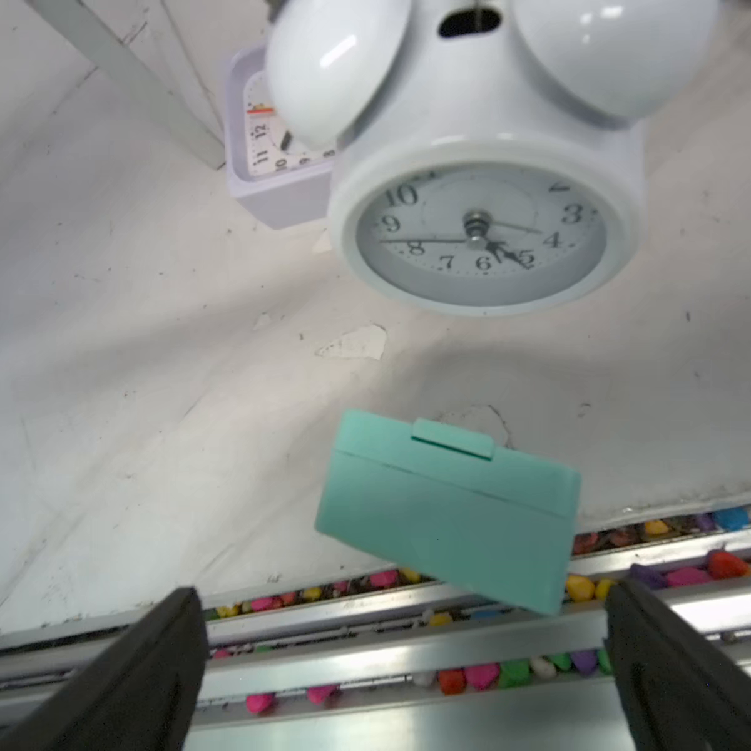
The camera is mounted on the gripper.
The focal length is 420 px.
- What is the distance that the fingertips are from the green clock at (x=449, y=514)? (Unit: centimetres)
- Approximately 2cm.
